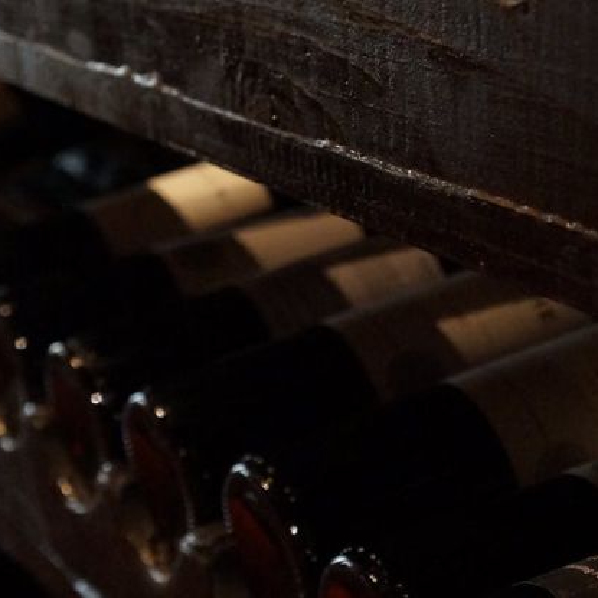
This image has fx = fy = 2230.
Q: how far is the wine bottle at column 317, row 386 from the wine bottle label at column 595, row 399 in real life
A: ~4.7 inches
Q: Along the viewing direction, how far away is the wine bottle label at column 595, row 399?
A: ~30.7 inches
